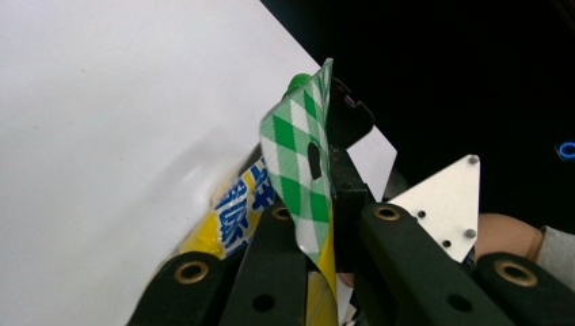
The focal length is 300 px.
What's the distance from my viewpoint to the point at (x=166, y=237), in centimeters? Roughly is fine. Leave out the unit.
28
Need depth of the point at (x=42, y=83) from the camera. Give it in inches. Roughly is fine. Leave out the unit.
11
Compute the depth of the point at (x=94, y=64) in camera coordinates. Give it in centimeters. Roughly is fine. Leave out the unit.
31
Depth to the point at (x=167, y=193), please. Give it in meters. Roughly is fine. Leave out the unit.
0.30
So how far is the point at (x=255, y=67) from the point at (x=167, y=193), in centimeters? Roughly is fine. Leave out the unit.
26
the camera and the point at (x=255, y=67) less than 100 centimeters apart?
Yep.
